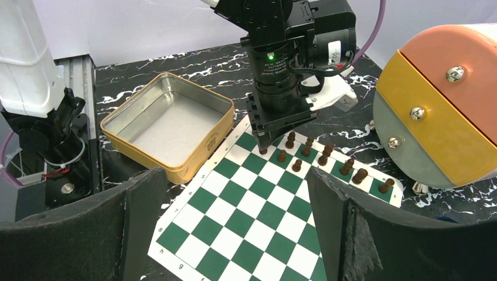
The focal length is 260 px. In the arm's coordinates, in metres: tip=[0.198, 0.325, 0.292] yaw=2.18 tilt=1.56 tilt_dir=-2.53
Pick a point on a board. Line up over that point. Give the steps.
Board: pixel (235, 232)
Going straight down, the gripper lands at: (234, 276)
Error right in the image: about -0.001 m
Error up in the image: about 0.063 m
Image right, in the arm's axes = (cos(yaw), sin(yaw)) = (cos(2.18), sin(2.18)) = (-0.572, 0.820)
Image up, in the arm's axes = (-sin(yaw), cos(yaw)) = (-0.820, -0.572)
Move = error right * image right + error up * image up = -0.001 * (-0.572, 0.820) + 0.063 * (-0.820, -0.572) = (-0.051, -0.037) m
Target = tip + move = (0.198, 0.325) + (-0.051, -0.037) = (0.147, 0.288) m
Distance to move = sqrt((-0.051)^2 + (-0.037)^2) = 0.063 m
Already lined up (within 0.02 m)? 0.063 >= 0.02, so no
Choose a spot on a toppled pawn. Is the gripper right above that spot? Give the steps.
Toppled pawn: pixel (346, 169)
Going straight down, the gripper lands at: (234, 276)
Error right in the image: about 0.198 m
Error up in the image: about 0.174 m
Image right, in the arm's axes = (cos(yaw), sin(yaw)) = (cos(2.18), sin(2.18)) = (-0.572, 0.820)
Image up, in the arm's axes = (-sin(yaw), cos(yaw)) = (-0.820, -0.572)
Move = error right * image right + error up * image up = 0.198 * (-0.572, 0.820) + 0.174 * (-0.820, -0.572) = (-0.256, 0.063) m
Target = tip + move = (0.198, 0.325) + (-0.256, 0.063) = (-0.058, 0.388) m
Distance to move = sqrt((-0.256)^2 + 0.063^2) = 0.264 m
Lined up (within 0.02 m)? 0.264 >= 0.02, so no
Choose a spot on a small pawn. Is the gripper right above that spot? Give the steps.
Small pawn: pixel (289, 144)
Going straight down, the gripper lands at: (234, 276)
Error right in the image: about 0.100 m
Error up in the image: about 0.230 m
Image right, in the arm's axes = (cos(yaw), sin(yaw)) = (cos(2.18), sin(2.18)) = (-0.572, 0.820)
Image up, in the arm's axes = (-sin(yaw), cos(yaw)) = (-0.820, -0.572)
Move = error right * image right + error up * image up = 0.100 * (-0.572, 0.820) + 0.230 * (-0.820, -0.572) = (-0.246, -0.050) m
Target = tip + move = (0.198, 0.325) + (-0.246, -0.050) = (-0.048, 0.275) m
Distance to move = sqrt((-0.246)^2 + (-0.050)^2) = 0.251 m
Lined up (within 0.02 m)? 0.251 >= 0.02, so no
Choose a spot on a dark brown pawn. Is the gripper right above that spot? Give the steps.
Dark brown pawn: pixel (384, 187)
Going straight down, the gripper lands at: (234, 276)
Error right in the image: about 0.260 m
Error up in the image: about 0.140 m
Image right, in the arm's axes = (cos(yaw), sin(yaw)) = (cos(2.18), sin(2.18)) = (-0.572, 0.820)
Image up, in the arm's axes = (-sin(yaw), cos(yaw)) = (-0.820, -0.572)
Move = error right * image right + error up * image up = 0.260 * (-0.572, 0.820) + 0.140 * (-0.820, -0.572) = (-0.264, 0.133) m
Target = tip + move = (0.198, 0.325) + (-0.264, 0.133) = (-0.066, 0.458) m
Distance to move = sqrt((-0.264)^2 + 0.133^2) = 0.296 m
Lined up (within 0.02 m)? 0.296 >= 0.02, so no
